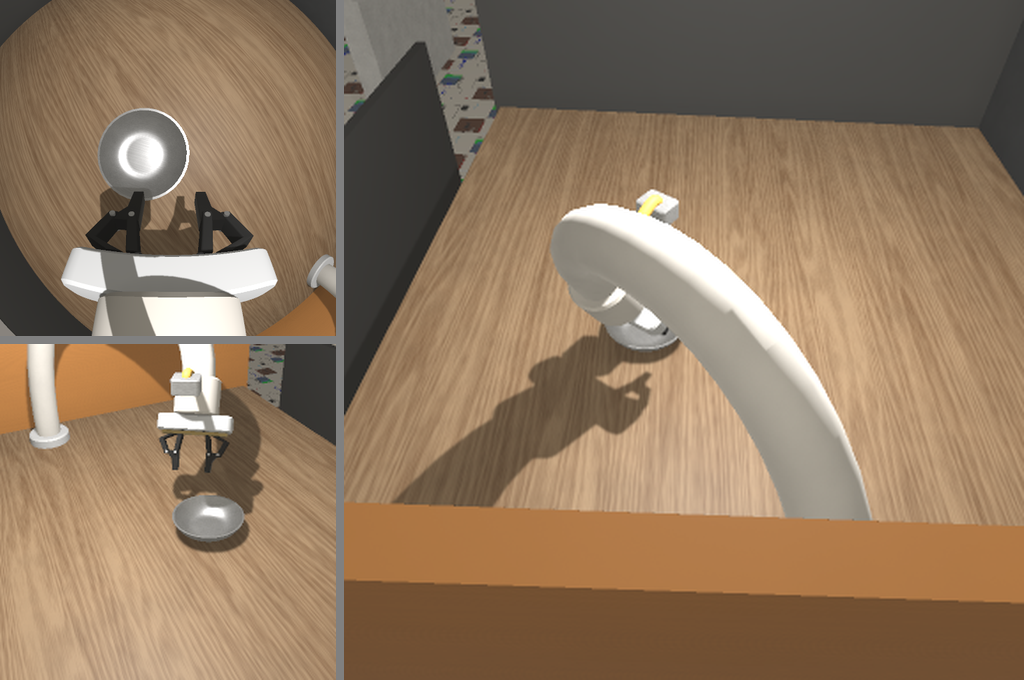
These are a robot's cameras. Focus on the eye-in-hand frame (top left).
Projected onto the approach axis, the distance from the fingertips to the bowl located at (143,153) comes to 9.2 centimeters.
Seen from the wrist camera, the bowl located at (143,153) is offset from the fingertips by 3.6 centimeters left.
